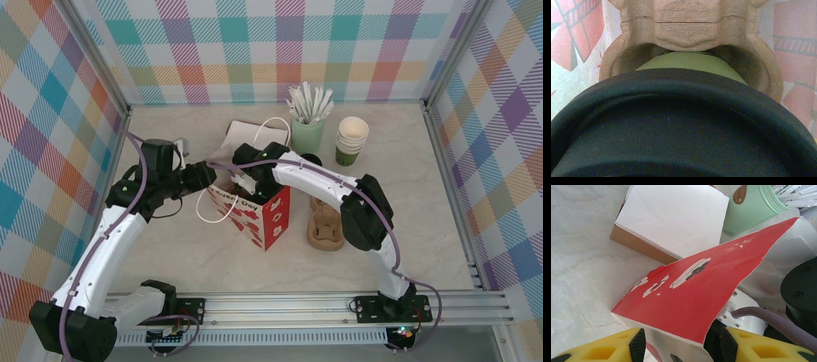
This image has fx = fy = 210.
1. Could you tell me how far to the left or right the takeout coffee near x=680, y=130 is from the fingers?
Right by 0.2 cm.
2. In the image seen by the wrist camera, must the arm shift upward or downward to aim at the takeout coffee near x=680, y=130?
Up.
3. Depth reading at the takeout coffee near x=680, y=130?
5.1 cm.
